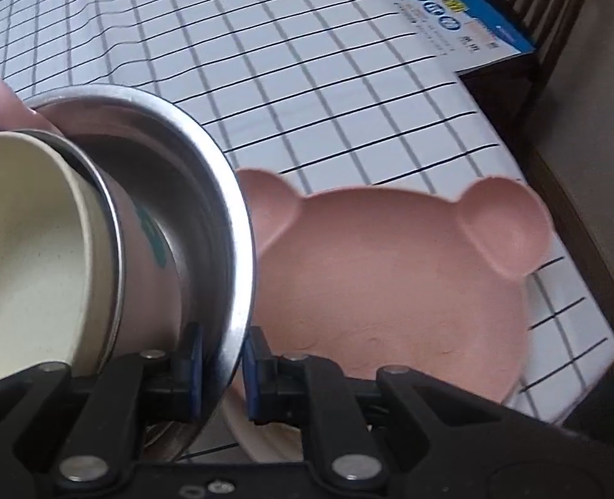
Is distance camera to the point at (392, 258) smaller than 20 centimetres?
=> no
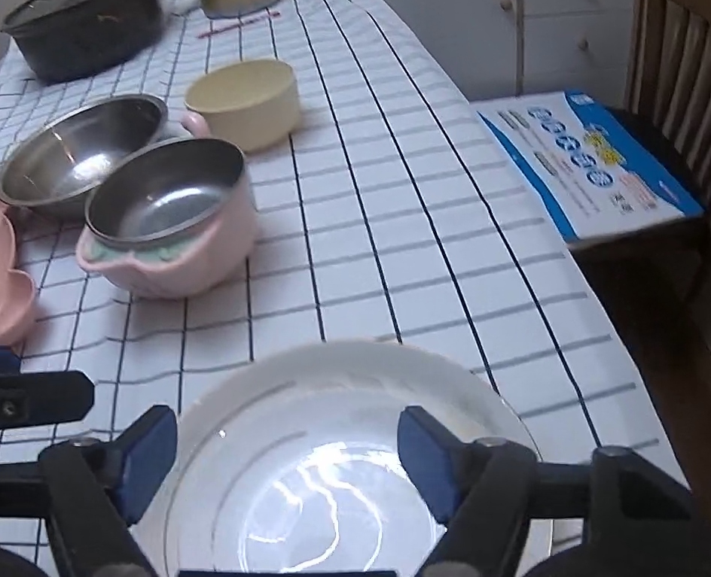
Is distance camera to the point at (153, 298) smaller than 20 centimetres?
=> no
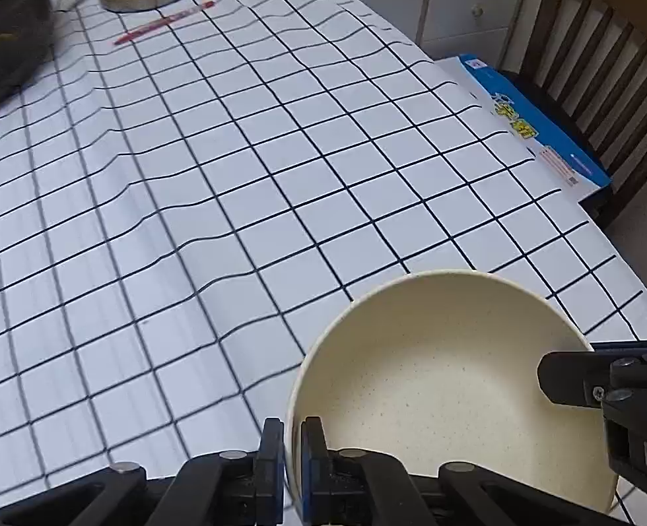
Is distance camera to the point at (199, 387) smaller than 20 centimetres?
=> no
